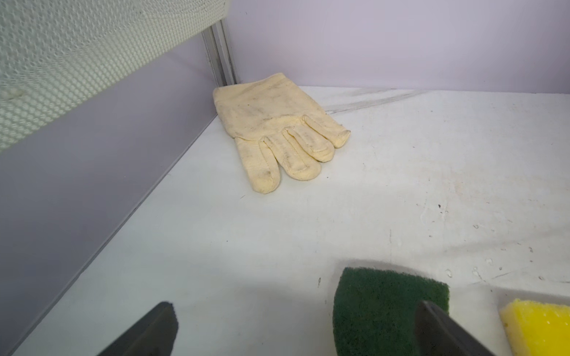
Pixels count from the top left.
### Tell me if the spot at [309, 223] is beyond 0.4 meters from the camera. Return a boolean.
False

